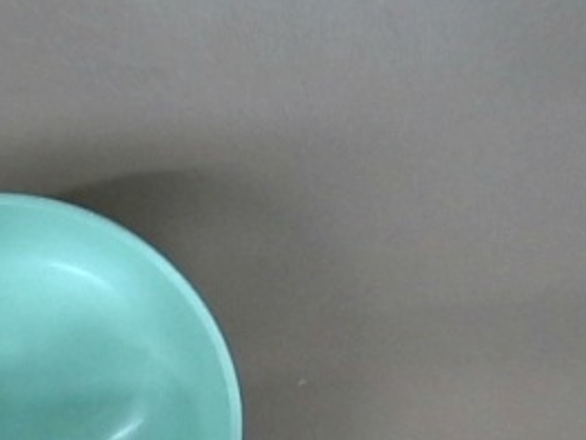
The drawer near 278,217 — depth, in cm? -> I'd need a view that shows the drawer, and this one doesn't.
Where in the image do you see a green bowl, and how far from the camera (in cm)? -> 1,405, 26.9 centimetres
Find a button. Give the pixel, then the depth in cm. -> I can't spot any button.
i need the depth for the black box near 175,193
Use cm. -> I don't see a black box.
